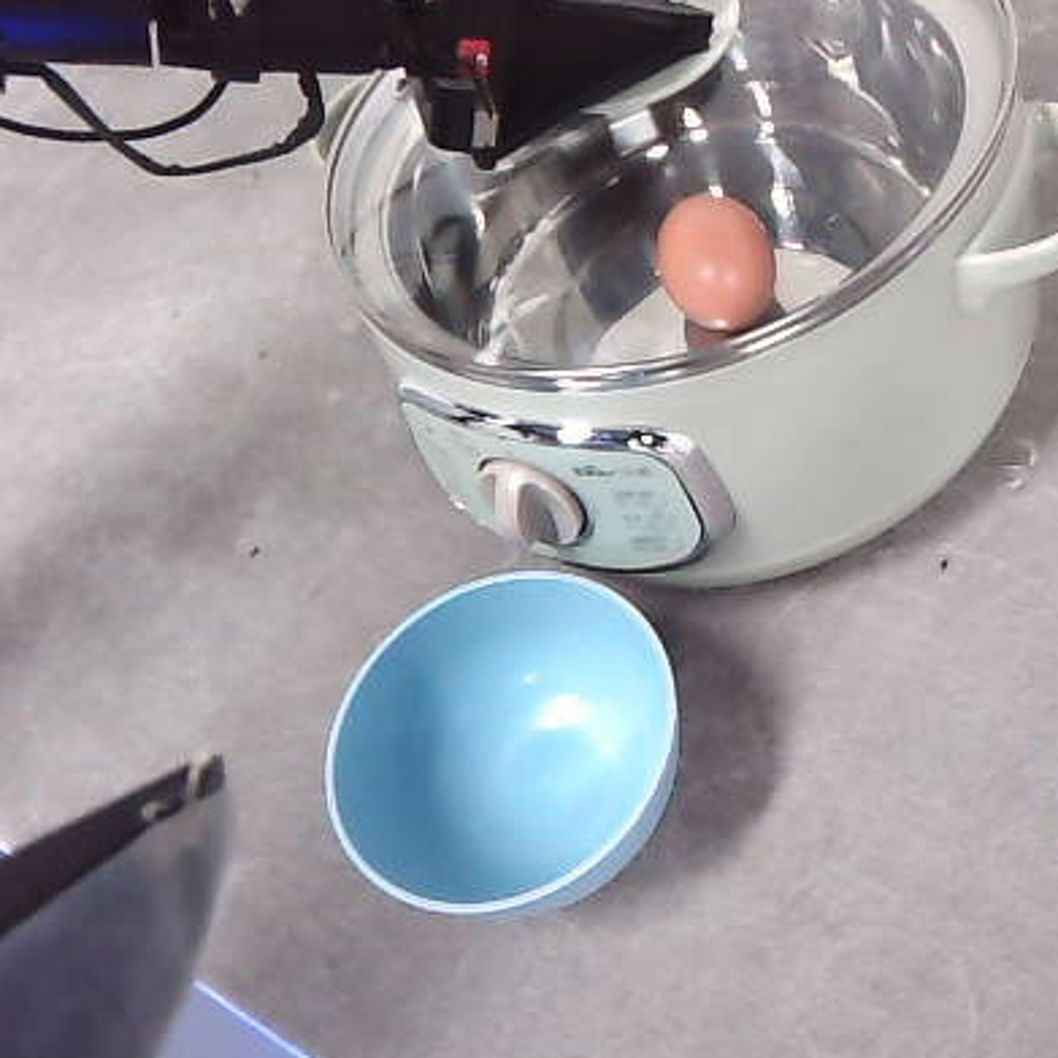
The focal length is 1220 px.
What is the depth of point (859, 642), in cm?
44.0
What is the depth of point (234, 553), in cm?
54.0
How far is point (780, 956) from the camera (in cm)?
38.8
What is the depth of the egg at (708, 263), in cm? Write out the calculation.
True size ≈ 4.3 cm
Edge pixels: (658, 263), (775, 263)
Size in pixels = 775 − 658 = 117 px
Distance = focal length × true size / size in pixels = 1220 × 4.3 / 117 = 44.8 cm
